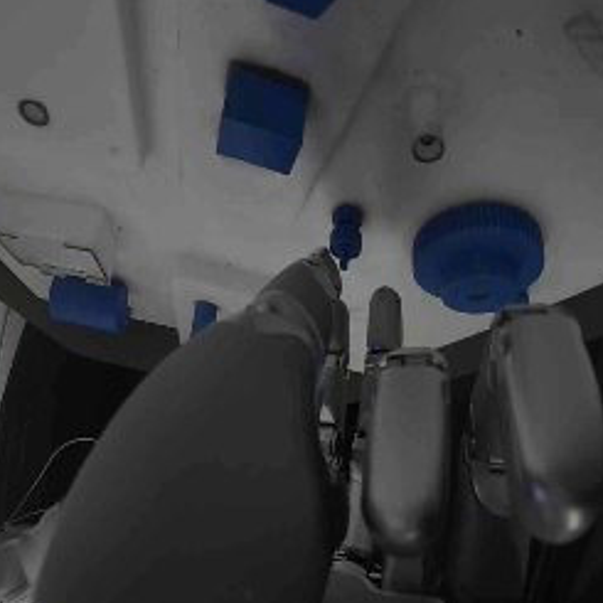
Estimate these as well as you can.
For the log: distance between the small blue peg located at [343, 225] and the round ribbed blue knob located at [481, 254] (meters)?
0.055 m

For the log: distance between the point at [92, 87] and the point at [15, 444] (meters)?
1.748 m

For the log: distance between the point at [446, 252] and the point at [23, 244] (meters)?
0.212 m

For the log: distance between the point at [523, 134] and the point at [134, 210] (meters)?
0.161 m

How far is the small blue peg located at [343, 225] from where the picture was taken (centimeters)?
13.6 cm

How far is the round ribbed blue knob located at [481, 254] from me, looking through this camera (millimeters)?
120 mm

